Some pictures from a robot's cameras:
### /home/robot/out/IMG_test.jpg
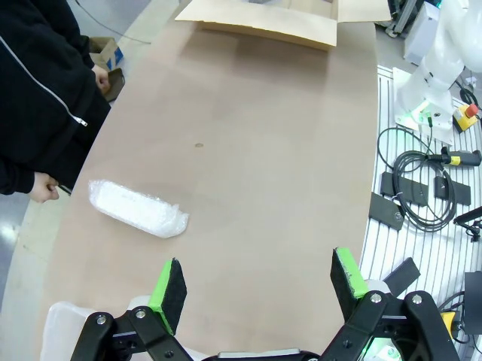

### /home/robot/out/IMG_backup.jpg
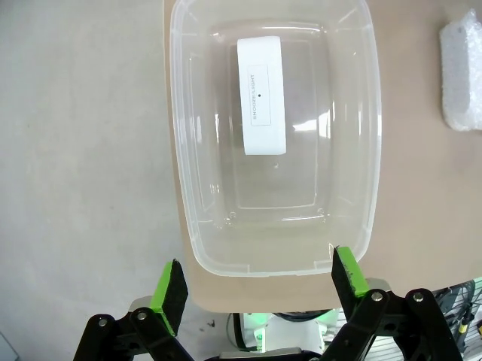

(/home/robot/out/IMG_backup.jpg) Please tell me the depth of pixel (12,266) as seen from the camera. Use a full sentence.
Pixel (12,266) appears at a camera distance of 162.4 cm.
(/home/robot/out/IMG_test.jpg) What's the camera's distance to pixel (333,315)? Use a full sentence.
The camera depth at pixel (333,315) is 43.2 cm.
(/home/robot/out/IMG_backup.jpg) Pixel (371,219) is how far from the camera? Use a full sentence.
The depth of pixel (371,219) is 28.9 cm.
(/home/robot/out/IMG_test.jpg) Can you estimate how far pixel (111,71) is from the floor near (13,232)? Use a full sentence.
In the real scene, the floor near (13,232) and pixel (111,71) are separated by 129.5 cm, point to point.
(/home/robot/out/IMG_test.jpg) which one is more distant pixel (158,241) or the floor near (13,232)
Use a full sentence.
Between pixel (158,241) and the floor near (13,232), the object deeper in the scene is the floor near (13,232).
